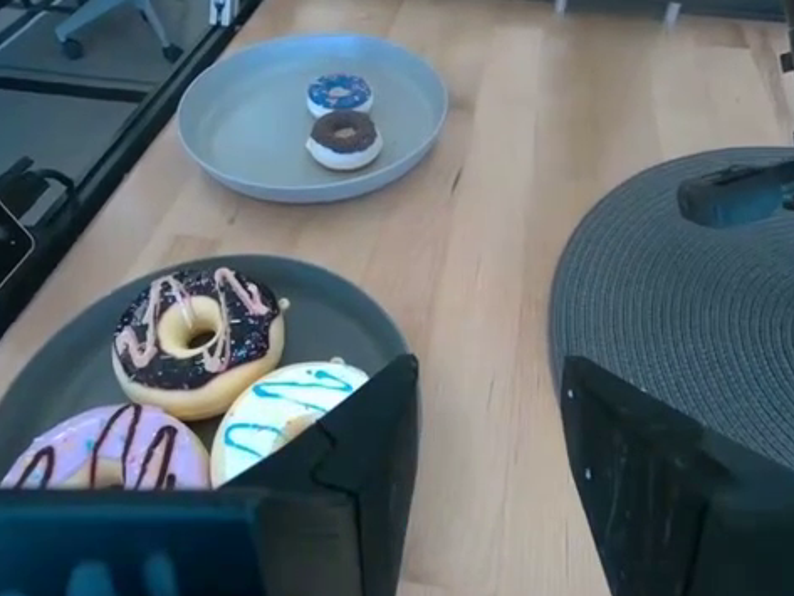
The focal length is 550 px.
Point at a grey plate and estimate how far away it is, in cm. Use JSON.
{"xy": [232, 143], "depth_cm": 39.1}
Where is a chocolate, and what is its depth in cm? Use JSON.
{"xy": [197, 341], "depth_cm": 27.6}
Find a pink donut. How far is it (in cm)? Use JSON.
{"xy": [116, 454], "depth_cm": 22.3}
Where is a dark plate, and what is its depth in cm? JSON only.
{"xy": [32, 378], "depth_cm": 26.1}
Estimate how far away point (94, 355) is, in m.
0.28
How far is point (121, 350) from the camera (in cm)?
25.5
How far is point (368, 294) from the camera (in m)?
0.29
